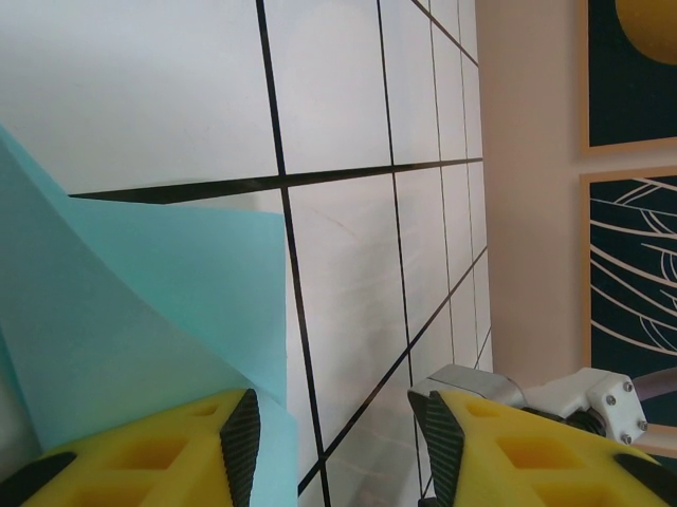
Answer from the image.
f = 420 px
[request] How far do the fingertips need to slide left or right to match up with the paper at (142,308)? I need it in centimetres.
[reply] left: 4.1cm
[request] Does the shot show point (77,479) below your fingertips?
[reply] yes
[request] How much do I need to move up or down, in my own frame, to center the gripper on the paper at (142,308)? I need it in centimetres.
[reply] up: 2.5cm
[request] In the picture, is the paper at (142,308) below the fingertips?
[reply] no
